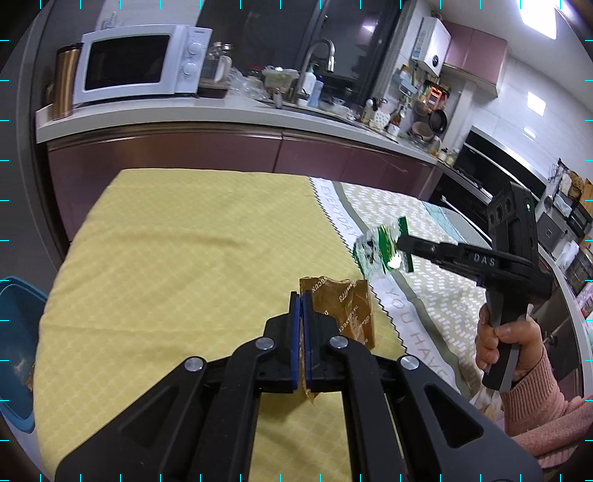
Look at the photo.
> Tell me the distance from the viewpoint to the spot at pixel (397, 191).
137.6 centimeters
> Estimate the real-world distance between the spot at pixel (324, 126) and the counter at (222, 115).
36.5 centimeters
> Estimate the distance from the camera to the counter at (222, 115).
51.1 centimeters
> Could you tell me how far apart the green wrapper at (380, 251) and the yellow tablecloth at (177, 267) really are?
19.7 centimeters
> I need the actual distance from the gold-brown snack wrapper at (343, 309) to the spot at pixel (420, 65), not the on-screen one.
222.1 centimeters
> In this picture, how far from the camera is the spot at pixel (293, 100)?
108.9 centimeters
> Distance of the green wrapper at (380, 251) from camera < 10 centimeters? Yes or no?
no
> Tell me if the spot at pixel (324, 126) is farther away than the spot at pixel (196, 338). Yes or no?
yes
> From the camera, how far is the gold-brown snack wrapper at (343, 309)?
14.3 centimeters
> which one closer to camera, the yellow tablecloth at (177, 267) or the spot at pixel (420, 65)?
the yellow tablecloth at (177, 267)
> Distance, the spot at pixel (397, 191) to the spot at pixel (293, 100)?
85.5 centimeters
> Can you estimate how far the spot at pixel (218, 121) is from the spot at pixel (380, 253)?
53.9 centimeters
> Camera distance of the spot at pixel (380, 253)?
21.1 centimeters
